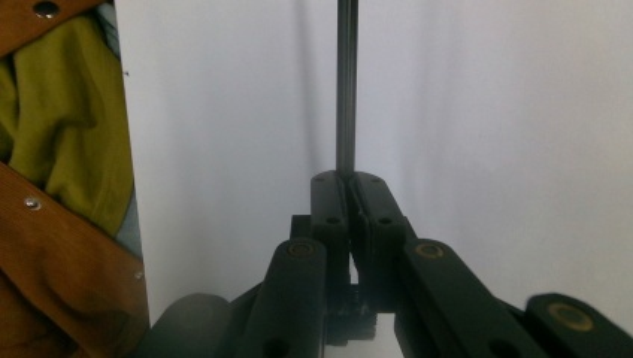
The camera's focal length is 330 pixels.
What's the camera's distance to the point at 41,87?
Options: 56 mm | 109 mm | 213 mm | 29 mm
213 mm
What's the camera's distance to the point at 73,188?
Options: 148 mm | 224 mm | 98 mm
224 mm
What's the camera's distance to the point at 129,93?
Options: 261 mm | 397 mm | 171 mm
171 mm
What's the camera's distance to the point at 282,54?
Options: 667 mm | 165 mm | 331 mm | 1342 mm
165 mm
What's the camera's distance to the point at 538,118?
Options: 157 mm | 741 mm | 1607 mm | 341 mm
157 mm
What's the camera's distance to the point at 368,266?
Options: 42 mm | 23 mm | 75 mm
75 mm
